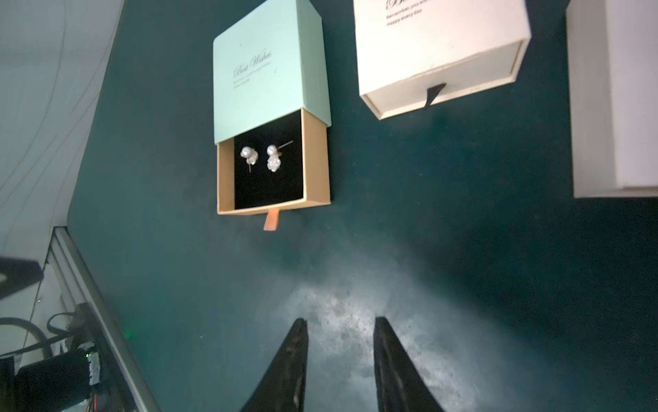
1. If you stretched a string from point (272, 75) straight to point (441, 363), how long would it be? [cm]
20.8 centimetres.
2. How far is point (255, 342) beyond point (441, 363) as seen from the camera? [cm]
6.5 centimetres.
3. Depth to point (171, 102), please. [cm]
30.3 centimetres.
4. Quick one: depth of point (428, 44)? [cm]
11.8 centimetres.
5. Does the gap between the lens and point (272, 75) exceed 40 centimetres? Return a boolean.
False
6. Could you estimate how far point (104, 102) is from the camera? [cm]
41.3 centimetres.
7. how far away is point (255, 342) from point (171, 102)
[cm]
29.5 centimetres.
